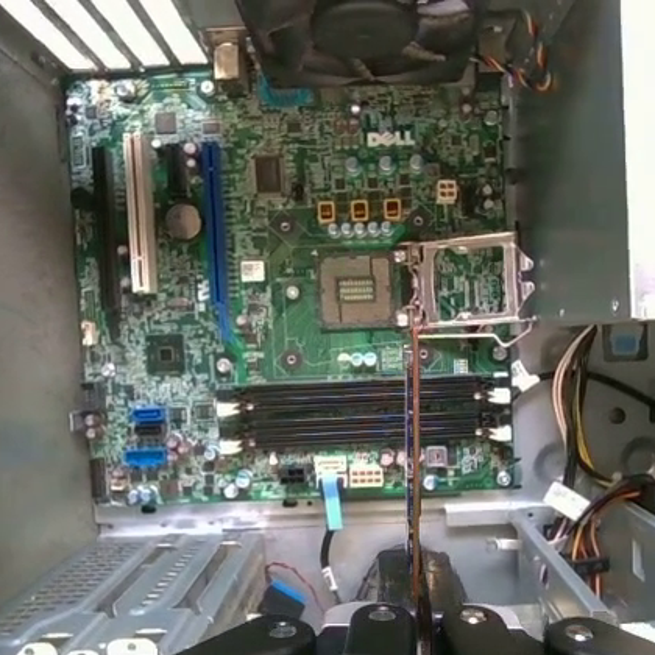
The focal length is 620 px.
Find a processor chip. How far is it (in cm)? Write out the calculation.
Pixel: (357, 292)
Edges: (356, 254), (360, 328)
Span in pixels = √((360 − 356)² + (328 − 254)²) = 74 px
True span ≈ 4.1 cm
Distance from the camera = focal length × true span / span in pixels = 620 × 4.1 / 74 = 34.4 cm
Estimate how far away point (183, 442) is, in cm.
35.0
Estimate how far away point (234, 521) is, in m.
0.368
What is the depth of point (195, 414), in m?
0.354
